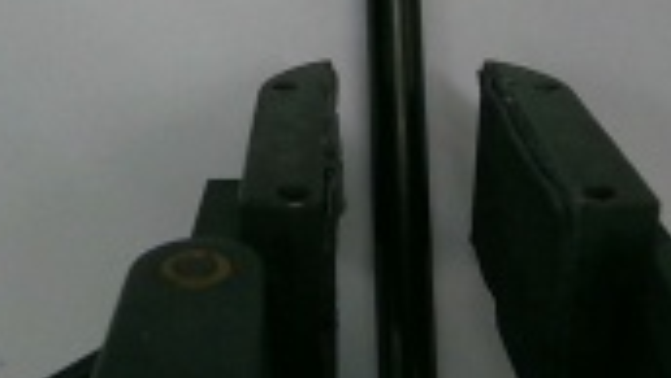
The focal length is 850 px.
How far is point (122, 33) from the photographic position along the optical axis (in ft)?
0.375

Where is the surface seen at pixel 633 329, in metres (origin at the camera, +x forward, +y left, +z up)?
(0.075, -0.026, -0.012)

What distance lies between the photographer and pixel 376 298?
114mm

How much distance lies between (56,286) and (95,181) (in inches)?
0.57

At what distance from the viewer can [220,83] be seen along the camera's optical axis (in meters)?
0.115

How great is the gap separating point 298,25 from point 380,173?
0.083 feet

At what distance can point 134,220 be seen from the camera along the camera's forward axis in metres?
0.114

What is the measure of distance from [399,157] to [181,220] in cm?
3.2

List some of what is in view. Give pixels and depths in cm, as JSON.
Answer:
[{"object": "black brush", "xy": [395, 99], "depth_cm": 10.9}]

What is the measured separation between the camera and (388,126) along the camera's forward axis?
10.9 cm

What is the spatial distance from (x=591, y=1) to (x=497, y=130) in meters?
0.043

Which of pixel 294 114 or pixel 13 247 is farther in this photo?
pixel 13 247

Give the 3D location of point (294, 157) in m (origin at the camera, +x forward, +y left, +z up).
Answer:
(0.077, 0.004, 0.003)

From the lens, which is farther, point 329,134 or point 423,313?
point 423,313

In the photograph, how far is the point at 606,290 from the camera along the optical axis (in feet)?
0.241

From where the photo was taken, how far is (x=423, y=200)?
4.22 inches

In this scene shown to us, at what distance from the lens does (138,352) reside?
6.0cm
